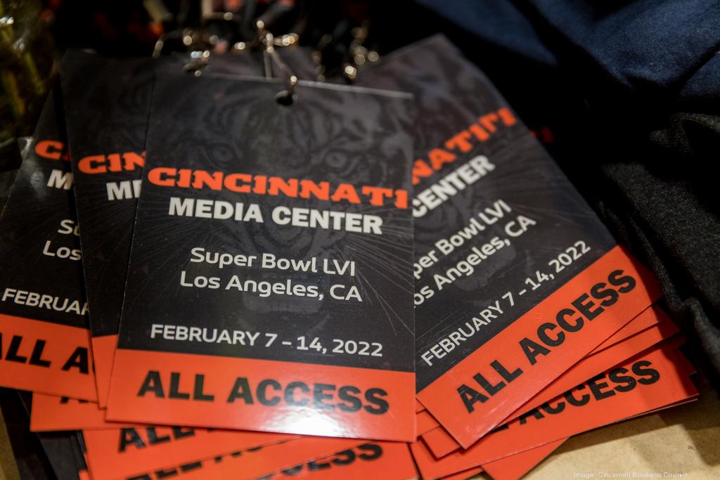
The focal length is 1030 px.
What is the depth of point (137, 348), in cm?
31.2
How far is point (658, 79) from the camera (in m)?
0.330
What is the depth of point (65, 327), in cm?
31.7
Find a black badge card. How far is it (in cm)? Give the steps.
Pixel: (497, 249)
Endpoints: (445, 39), (531, 396)
Size in the image = sqrt((531 - 445)**2 + (396 - 39)**2) = 367 px
Actual size ~ 12.3 cm
Depth = focal length * actual size / size in the image = 1030 * 12.3 / 367 = 34.5 cm
